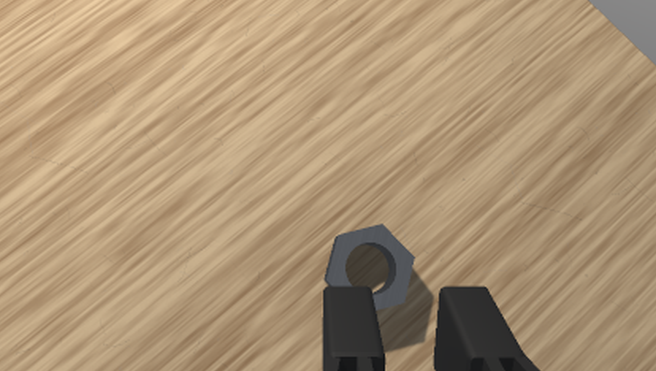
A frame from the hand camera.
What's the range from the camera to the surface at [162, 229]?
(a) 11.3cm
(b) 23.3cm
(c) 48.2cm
b
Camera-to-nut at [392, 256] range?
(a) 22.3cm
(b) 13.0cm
a
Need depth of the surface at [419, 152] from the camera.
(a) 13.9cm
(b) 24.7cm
b
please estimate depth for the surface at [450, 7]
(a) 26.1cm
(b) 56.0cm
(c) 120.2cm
a
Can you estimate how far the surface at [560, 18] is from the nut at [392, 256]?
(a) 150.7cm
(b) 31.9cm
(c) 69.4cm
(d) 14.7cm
d
